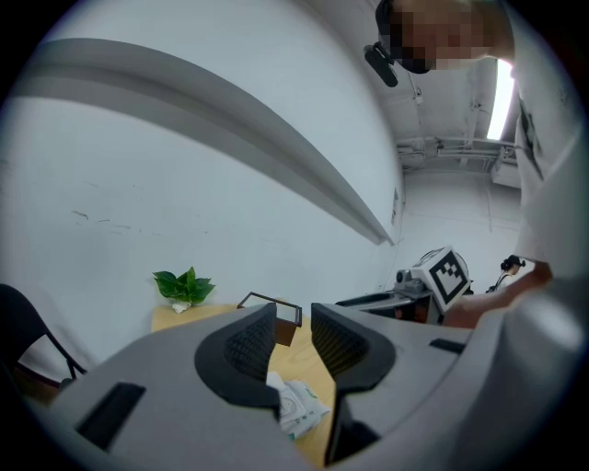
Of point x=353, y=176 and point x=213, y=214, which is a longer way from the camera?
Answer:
point x=353, y=176
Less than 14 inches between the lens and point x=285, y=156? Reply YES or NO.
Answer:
NO.
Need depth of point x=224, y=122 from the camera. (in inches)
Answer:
16.7
